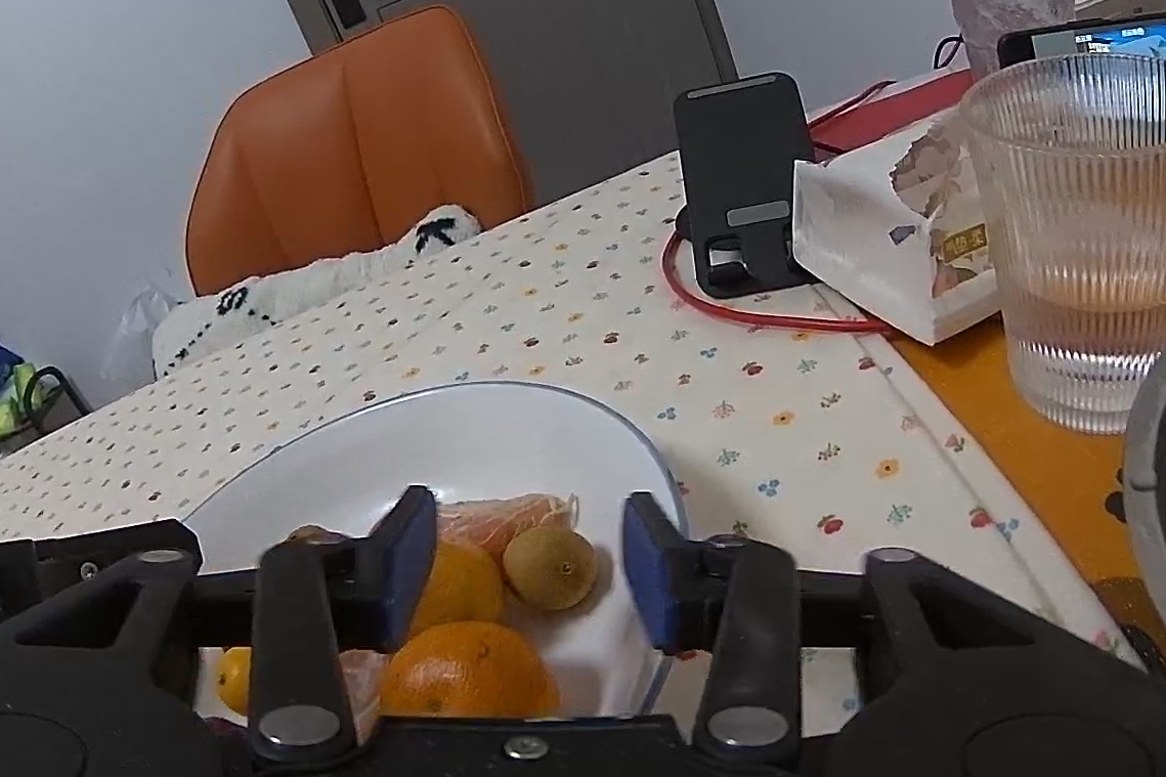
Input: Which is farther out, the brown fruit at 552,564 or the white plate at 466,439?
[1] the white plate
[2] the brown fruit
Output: [1] the white plate
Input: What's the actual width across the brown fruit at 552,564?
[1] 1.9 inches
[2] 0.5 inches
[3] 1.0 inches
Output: [3] 1.0 inches
